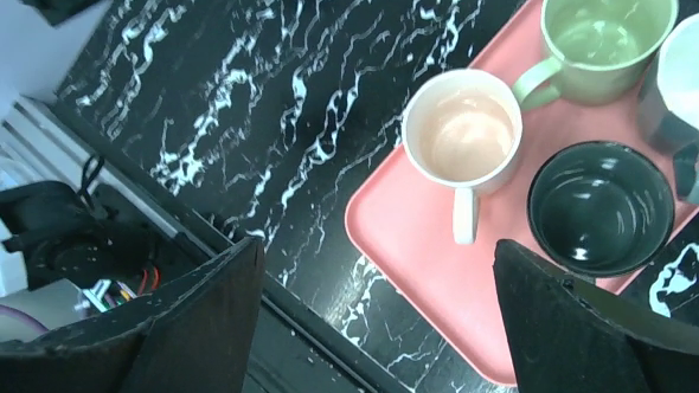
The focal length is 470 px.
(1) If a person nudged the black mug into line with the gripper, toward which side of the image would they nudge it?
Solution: left
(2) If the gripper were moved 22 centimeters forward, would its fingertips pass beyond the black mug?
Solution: yes
